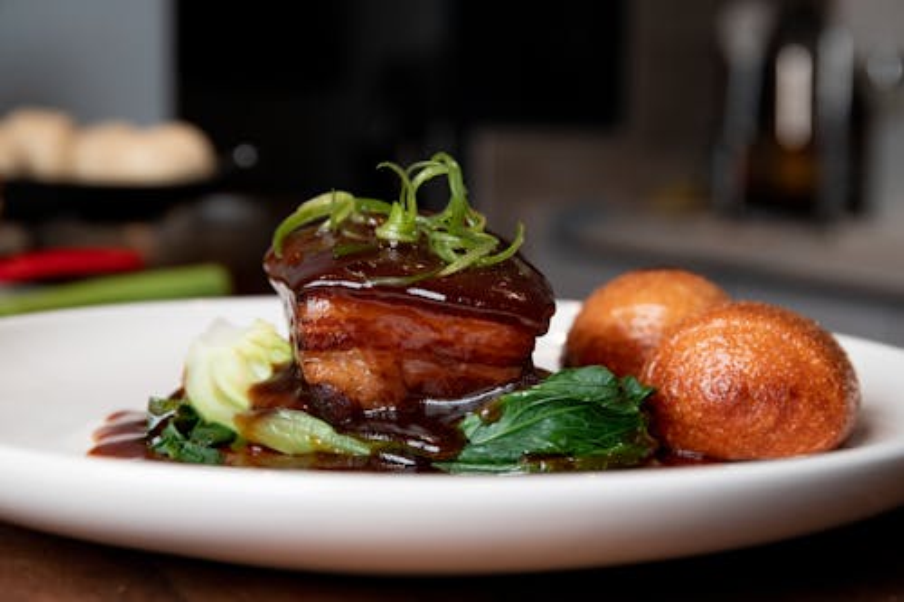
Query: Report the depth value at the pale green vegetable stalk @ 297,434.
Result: 52.1 centimeters
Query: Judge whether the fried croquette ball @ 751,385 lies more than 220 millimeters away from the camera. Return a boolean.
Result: true
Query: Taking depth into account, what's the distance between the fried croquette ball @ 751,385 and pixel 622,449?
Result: 3.6 centimeters
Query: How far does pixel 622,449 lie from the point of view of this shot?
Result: 51.0 centimeters
